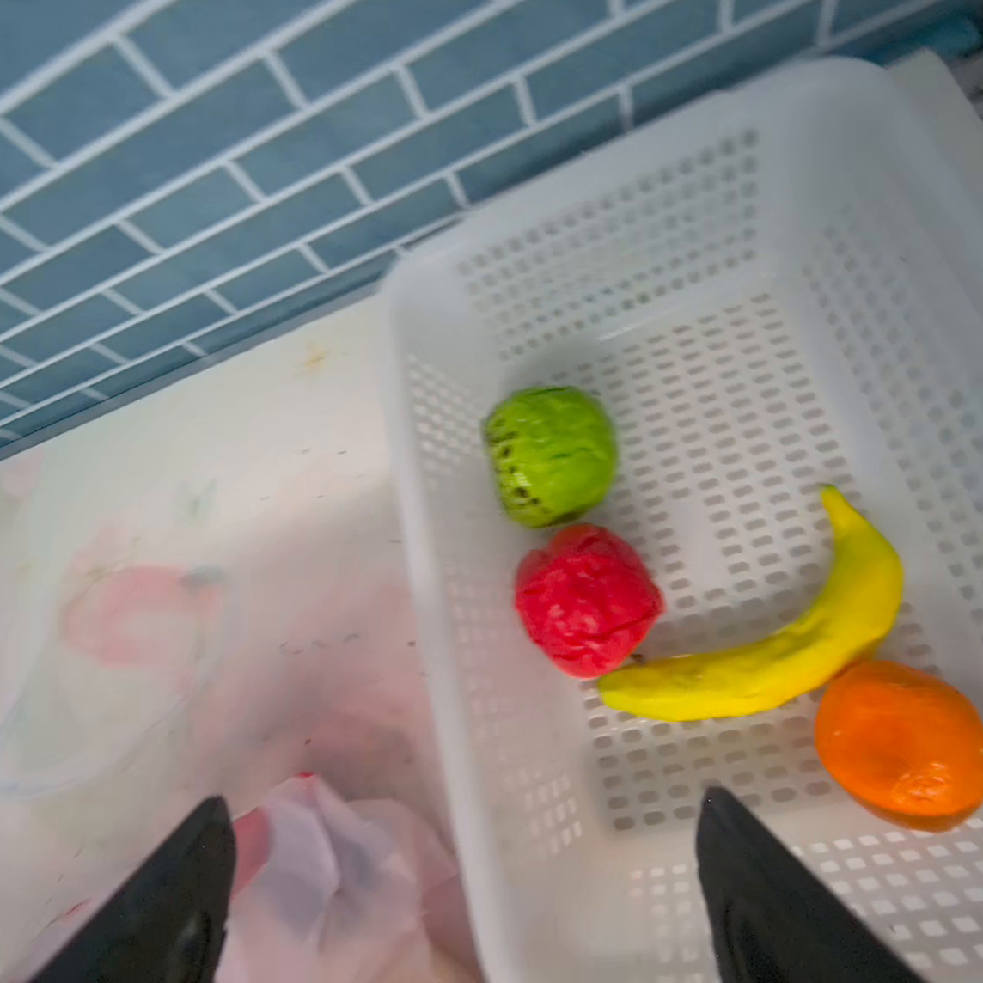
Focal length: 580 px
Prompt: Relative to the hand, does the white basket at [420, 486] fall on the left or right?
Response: left

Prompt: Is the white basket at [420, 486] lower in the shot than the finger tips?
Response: no

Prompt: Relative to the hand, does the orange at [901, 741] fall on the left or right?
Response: right

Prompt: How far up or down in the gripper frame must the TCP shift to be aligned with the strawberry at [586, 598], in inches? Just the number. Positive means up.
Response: -3.3

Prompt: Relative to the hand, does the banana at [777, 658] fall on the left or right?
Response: right

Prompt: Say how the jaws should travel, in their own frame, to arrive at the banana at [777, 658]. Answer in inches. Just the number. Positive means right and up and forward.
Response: 6.1, -4.1, 6.0

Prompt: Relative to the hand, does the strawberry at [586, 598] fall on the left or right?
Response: right

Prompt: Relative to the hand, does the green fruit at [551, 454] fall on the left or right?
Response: right

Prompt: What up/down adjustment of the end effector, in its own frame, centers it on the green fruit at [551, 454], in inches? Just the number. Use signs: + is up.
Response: -1.5

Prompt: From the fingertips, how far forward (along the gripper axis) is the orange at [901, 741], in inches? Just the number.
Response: 4.2

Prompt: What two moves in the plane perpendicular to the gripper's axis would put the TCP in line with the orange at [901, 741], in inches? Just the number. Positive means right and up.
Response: 7.2, -4.1

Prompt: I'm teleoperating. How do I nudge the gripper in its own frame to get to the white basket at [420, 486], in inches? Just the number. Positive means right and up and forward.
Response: -0.6, -1.8, 7.9

